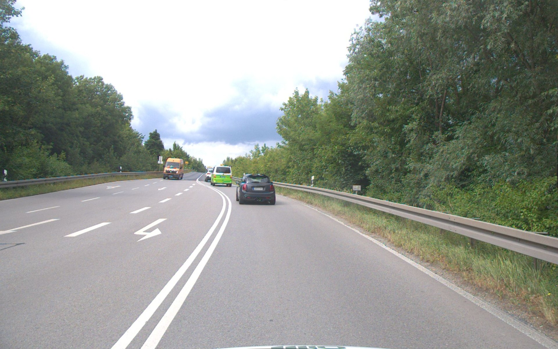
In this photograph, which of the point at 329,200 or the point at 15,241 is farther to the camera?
the point at 329,200

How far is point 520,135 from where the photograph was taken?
46.6 feet

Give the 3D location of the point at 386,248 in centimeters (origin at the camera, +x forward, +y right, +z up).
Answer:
(943, 206, -148)

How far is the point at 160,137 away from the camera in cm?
7681

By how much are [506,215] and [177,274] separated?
861 centimetres

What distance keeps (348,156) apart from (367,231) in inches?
580

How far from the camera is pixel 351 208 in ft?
56.3

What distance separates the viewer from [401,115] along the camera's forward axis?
20776 millimetres

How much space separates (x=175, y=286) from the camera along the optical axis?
20.4 ft

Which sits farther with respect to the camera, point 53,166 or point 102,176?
point 102,176

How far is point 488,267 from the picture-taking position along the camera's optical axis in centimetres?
672

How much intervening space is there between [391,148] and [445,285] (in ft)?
47.1

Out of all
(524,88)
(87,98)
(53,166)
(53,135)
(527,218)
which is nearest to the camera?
(527,218)

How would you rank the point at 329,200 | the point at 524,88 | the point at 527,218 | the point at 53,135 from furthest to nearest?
the point at 53,135 > the point at 329,200 > the point at 524,88 > the point at 527,218

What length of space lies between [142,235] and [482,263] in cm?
747

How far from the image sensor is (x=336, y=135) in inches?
1060

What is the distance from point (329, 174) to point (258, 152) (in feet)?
85.8

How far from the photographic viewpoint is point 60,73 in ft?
151

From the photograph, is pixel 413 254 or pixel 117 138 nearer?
pixel 413 254

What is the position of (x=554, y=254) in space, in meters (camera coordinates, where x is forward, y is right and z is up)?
(5.69, 3.28, -0.96)

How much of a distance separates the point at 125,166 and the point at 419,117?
41.4m

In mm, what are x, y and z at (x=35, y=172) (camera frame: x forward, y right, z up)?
(30065, -15905, -69)

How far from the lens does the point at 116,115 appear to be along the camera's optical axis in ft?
204
